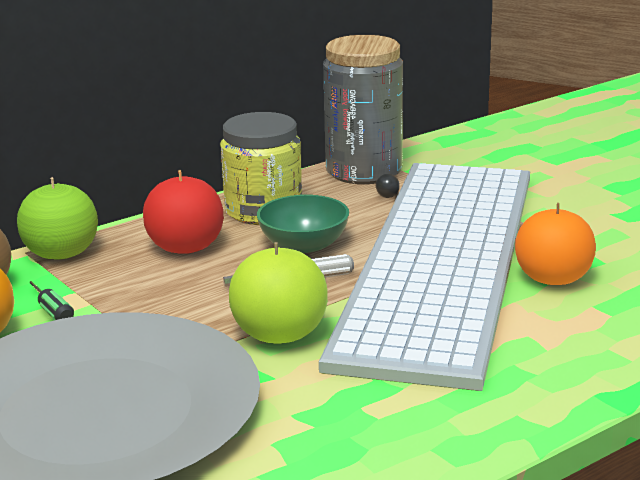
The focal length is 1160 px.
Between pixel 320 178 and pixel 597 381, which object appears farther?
pixel 320 178

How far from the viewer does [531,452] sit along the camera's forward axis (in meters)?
0.826

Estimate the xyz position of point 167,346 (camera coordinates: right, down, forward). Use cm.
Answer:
(-12.5, 8.7, 95.2)

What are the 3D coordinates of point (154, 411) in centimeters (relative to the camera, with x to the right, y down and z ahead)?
(-12.5, 12.9, 87.7)

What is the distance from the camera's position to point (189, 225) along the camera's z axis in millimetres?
1092

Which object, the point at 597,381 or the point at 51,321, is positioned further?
the point at 51,321

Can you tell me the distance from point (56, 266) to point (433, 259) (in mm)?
359

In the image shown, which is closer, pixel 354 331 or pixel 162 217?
pixel 354 331

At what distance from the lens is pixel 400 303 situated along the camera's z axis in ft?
3.267

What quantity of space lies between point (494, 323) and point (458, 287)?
6.3cm

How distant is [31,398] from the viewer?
89.7 centimetres

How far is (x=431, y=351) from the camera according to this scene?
92.2cm

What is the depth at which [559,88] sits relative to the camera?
3.645 metres

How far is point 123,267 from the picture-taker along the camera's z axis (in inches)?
43.64

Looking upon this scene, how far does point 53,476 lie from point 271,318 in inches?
8.70

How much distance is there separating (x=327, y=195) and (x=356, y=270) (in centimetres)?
18.3

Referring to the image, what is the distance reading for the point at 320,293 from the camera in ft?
3.109

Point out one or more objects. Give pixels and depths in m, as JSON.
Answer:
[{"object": "keyboard", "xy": [433, 281], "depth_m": 1.031}, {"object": "jar", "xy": [363, 108], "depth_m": 1.237}]
